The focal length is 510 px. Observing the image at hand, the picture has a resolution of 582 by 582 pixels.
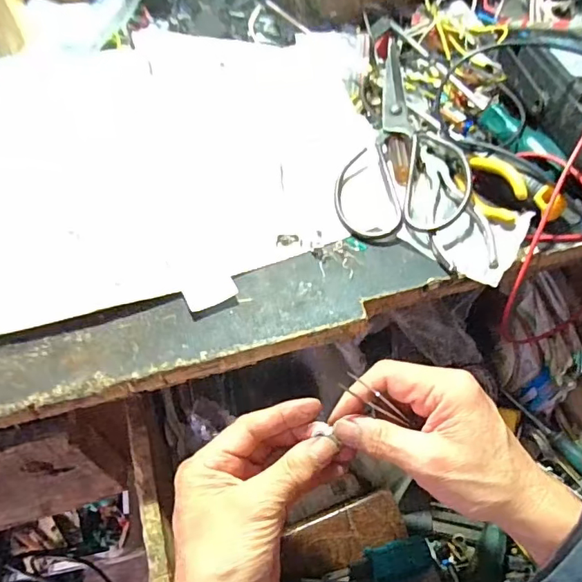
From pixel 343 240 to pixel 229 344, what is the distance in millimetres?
119

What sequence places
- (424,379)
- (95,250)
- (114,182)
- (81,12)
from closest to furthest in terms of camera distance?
(424,379) → (95,250) → (114,182) → (81,12)

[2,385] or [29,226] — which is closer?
[2,385]

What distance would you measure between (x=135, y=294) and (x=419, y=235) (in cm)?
20.6

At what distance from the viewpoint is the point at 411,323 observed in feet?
1.413

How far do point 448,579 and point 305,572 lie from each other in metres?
0.127

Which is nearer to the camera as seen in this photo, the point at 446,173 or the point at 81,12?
the point at 446,173

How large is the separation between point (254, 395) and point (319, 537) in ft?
0.450

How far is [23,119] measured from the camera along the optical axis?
504mm

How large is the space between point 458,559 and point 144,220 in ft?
1.265

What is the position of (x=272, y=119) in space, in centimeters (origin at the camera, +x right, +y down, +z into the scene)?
(-1.4, -15.0, 47.9)

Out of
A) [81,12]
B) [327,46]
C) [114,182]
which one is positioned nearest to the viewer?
[114,182]

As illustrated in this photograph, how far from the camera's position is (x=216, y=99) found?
1.614 ft

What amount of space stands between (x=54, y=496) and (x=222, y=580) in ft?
0.824

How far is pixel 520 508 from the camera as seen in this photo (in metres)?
0.262

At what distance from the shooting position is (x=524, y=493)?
265 mm

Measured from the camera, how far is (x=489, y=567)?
14.74 inches

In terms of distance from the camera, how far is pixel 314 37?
0.497 m

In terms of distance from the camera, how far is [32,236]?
0.415 meters

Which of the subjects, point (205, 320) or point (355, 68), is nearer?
point (205, 320)

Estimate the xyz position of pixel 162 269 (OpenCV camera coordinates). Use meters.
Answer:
(-0.089, -0.013, 0.373)

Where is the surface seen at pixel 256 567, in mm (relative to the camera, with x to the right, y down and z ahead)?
(-19, 154, 267)

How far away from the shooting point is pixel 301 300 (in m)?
0.351
